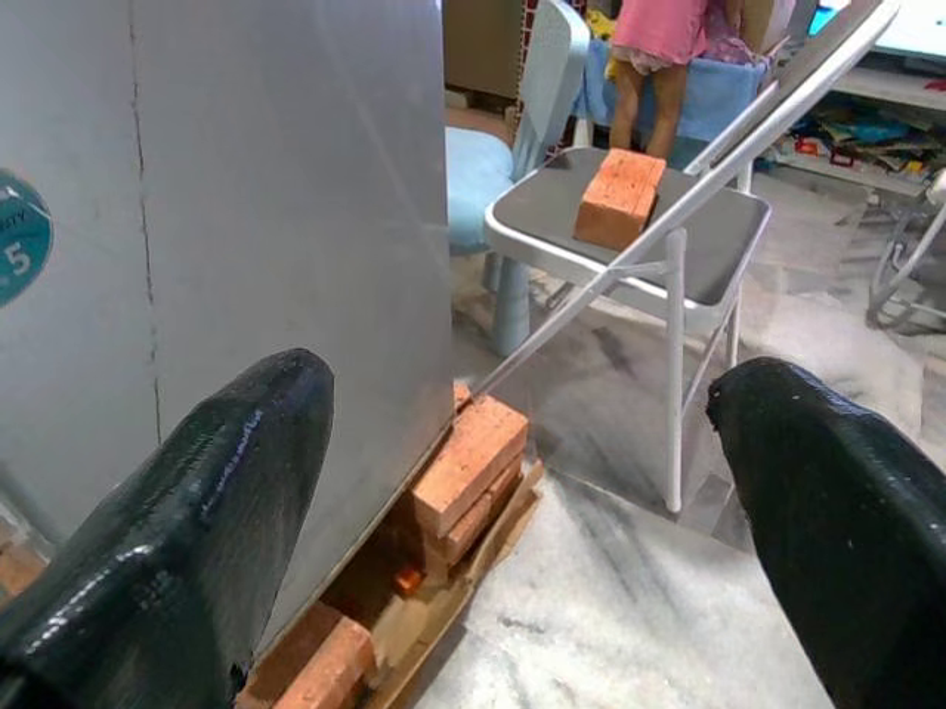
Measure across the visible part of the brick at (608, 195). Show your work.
Physical size ≈ 10.1 cm
Endpoints: (583, 189), (652, 208)
Size in the image = √((652 - 583)² + (208 - 189)²) = 72 px
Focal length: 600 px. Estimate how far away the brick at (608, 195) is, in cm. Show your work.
Depth = focal length × physical size / size in the image = 600 × 10.1 / 72 = 84.2 cm
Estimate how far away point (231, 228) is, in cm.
39.2
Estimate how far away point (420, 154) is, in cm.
56.7
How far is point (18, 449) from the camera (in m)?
0.321
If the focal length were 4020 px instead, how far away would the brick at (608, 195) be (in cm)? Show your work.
Depth = focal length × physical size / size in the image = 4020 × 10.1 / 72 = 563.9 cm
